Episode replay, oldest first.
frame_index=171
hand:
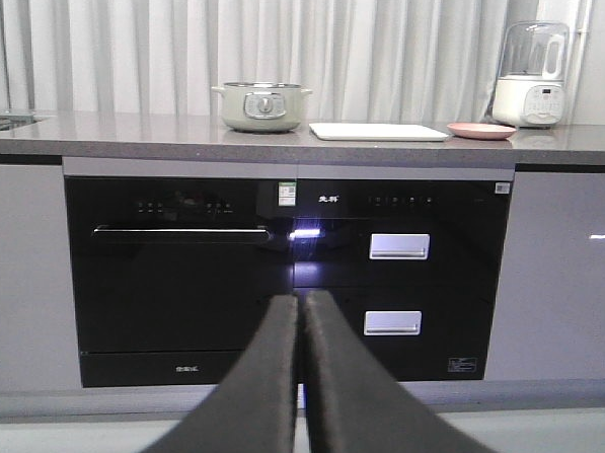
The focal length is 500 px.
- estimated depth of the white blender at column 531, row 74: 1.8 metres.
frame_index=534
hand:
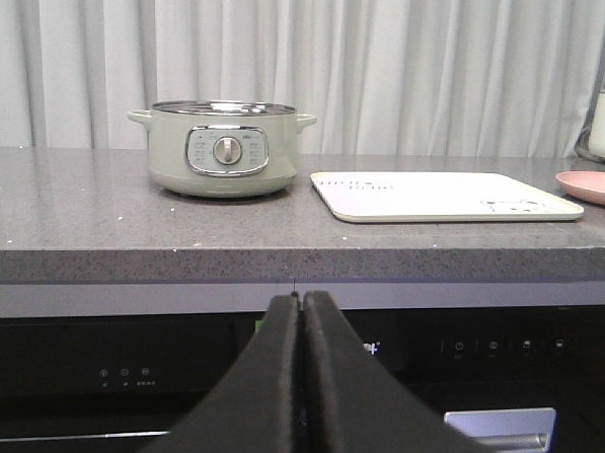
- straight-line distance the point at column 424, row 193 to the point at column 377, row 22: 0.5 metres.
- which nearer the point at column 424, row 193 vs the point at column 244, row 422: The point at column 244, row 422.
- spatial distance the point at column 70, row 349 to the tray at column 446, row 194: 0.6 metres.
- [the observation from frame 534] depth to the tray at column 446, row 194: 0.8 metres.
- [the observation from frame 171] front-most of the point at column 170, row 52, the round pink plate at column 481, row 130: The round pink plate at column 481, row 130.
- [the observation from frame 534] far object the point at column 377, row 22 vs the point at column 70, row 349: The point at column 377, row 22.
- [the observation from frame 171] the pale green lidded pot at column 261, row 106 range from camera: 1.4 metres.
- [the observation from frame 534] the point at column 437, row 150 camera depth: 1.2 metres.
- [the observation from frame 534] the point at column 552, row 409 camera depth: 0.7 metres.
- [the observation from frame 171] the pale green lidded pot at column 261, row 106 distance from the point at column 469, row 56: 0.9 metres.
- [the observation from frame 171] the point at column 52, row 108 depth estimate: 1.8 metres.
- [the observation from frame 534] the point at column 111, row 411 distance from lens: 0.6 metres.
